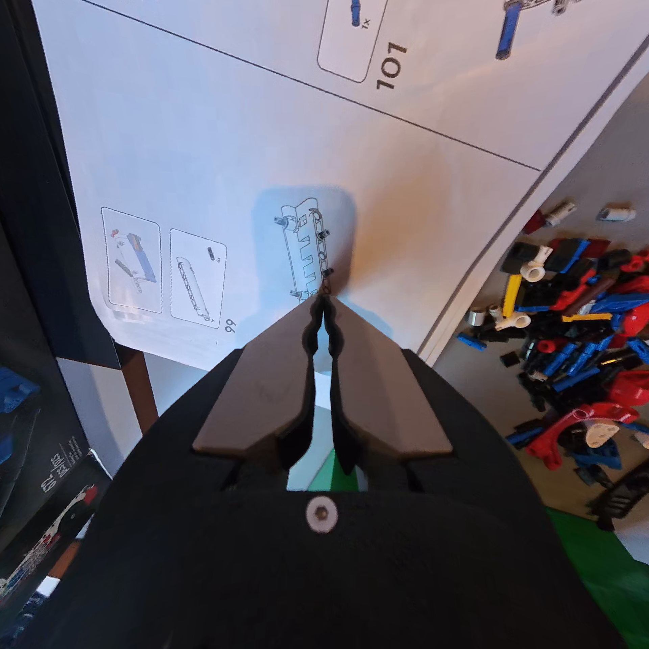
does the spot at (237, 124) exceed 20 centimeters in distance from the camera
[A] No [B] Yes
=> [A]
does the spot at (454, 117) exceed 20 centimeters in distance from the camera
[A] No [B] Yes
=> [A]
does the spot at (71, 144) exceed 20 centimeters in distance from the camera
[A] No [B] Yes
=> [A]
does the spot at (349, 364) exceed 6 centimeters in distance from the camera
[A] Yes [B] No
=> [A]
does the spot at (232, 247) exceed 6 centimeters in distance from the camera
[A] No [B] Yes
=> [B]
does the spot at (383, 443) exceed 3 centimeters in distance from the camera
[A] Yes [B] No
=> [A]
